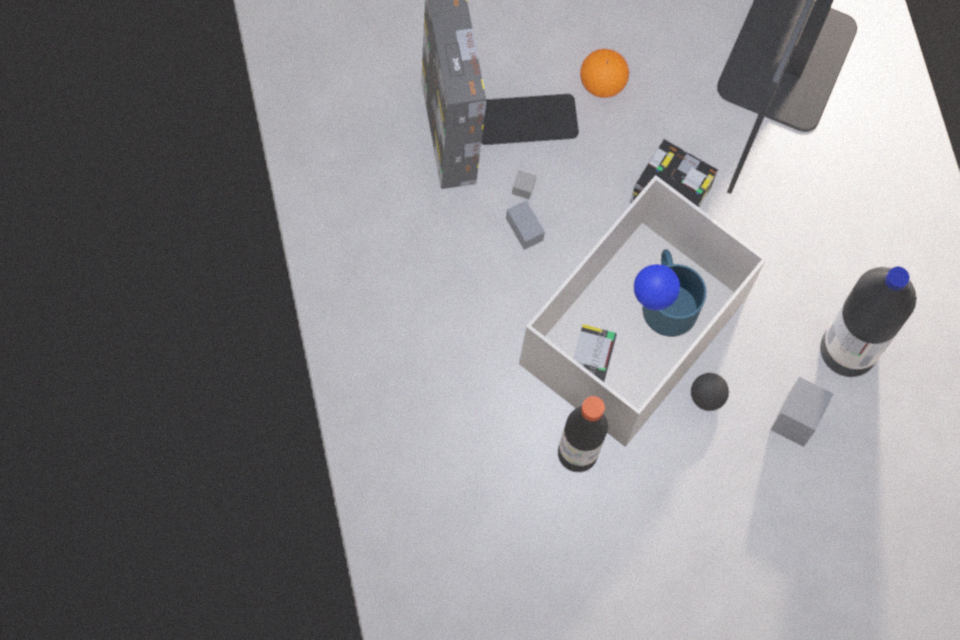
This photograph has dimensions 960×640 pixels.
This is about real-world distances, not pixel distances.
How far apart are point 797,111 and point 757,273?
1.162ft

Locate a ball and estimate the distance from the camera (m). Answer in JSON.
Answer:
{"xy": [709, 391], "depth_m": 2.977}

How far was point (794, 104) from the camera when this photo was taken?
3186 millimetres

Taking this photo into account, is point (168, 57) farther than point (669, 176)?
Yes

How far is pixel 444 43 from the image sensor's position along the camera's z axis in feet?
9.409

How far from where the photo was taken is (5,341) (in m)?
3.689

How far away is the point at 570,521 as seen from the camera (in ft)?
9.711

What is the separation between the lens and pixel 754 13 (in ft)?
10.615

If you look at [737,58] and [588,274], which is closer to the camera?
[588,274]

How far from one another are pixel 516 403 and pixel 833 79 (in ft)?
2.393

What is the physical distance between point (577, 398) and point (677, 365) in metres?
0.179

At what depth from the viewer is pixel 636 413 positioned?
2.846 meters

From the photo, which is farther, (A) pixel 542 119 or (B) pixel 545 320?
(A) pixel 542 119

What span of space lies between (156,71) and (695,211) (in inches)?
52.91

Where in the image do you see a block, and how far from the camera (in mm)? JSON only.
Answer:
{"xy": [801, 411], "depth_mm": 2938}

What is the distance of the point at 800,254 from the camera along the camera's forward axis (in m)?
3.114

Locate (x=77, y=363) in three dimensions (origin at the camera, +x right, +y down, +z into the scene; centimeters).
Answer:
(-72.2, 7.8, 368.2)

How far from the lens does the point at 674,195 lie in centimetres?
295.9

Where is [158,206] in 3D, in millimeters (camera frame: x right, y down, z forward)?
(-594, -210, 3789)
